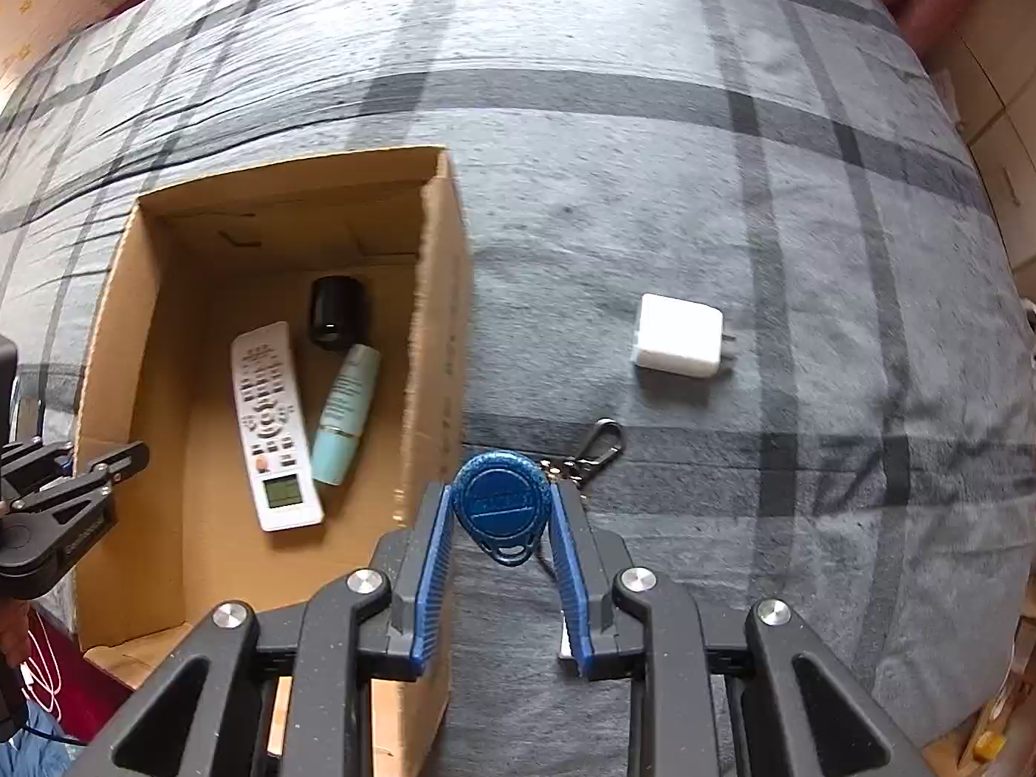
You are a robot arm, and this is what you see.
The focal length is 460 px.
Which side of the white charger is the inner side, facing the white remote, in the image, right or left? Left.
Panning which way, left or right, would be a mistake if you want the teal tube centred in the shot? Right.
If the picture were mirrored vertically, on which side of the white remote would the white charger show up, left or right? Right.
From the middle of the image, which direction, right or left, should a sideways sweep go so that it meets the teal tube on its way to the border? Left.
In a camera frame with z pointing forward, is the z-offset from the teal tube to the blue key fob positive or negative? Negative.
